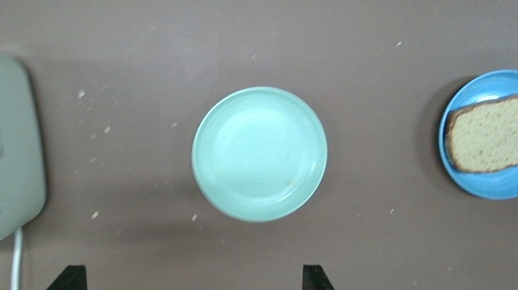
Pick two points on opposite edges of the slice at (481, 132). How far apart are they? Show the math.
Physical size ≈ 10.5 cm
Endpoints: (481, 103), (481, 171)
Size in the image = 171 - 103 = 68 px
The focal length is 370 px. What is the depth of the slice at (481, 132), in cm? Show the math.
Distance from the camera = focal length · physical size / size in the image = 370 · 10.5 / 68 = 57.1 cm
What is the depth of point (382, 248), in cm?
57.9
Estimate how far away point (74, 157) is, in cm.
54.5
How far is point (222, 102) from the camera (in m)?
0.530
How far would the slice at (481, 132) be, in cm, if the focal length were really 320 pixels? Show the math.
Distance from the camera = focal length · physical size / size in the image = 320 · 10.5 / 68 = 49.4 cm
